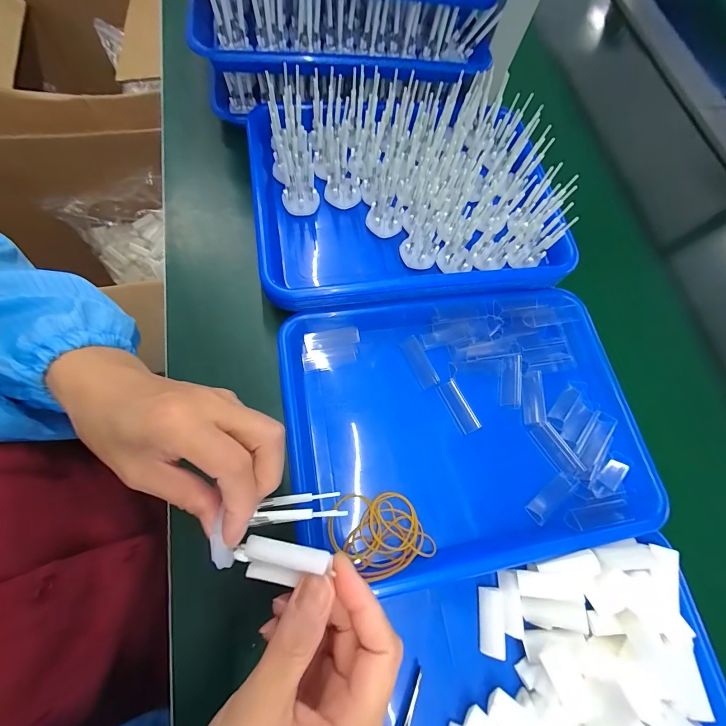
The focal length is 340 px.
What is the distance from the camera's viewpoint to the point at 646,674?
0.247 meters

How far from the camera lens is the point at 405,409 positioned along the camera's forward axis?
1.102 feet

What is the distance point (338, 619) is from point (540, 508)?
0.219 metres

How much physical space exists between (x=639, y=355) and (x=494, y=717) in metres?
1.199

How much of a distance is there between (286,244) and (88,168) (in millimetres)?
626

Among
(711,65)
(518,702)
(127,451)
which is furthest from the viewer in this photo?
(711,65)

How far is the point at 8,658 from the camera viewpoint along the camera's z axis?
16.5 cm

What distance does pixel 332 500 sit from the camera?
295 mm

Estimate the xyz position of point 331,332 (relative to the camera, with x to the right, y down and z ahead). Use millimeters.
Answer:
(-32, -30, 338)

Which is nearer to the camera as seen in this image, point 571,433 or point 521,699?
point 521,699

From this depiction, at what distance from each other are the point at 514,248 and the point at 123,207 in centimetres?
84.6

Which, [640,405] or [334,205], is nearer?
[334,205]

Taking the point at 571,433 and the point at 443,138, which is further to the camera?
the point at 443,138

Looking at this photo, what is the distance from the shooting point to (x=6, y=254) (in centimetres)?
27.1

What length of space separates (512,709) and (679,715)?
0.122 meters

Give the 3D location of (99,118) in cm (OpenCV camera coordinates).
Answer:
(-54.1, -50.3, 69.3)

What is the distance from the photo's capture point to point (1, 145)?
0.612m

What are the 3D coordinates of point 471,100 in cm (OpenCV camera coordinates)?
(12.2, -29.6, 38.0)

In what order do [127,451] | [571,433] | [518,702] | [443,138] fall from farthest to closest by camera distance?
[443,138] > [571,433] > [518,702] > [127,451]

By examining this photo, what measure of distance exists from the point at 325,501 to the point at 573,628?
21.6cm

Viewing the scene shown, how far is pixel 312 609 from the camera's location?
0.538 feet

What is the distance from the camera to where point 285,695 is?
14.7 centimetres

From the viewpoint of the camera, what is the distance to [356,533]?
0.951ft
